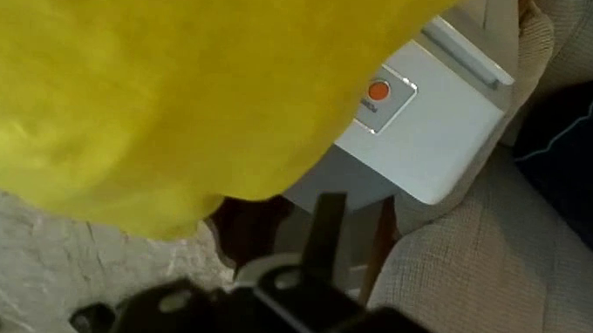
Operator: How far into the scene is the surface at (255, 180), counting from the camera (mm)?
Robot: 403 millimetres
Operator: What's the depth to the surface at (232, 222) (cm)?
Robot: 108.9 centimetres
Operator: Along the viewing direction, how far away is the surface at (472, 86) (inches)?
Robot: 18.2 inches
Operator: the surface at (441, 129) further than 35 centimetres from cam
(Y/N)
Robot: Y
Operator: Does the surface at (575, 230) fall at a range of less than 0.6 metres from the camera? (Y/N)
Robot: N
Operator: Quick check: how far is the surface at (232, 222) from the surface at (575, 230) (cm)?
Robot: 54.3 centimetres
